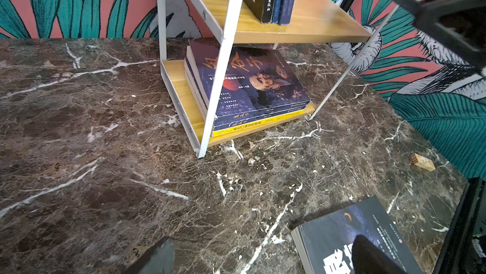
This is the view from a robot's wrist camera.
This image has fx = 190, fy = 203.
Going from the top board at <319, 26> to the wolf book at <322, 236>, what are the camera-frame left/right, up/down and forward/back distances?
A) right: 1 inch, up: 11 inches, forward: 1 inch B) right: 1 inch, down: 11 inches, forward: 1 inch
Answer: B)
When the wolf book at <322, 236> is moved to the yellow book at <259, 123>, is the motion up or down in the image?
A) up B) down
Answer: A)
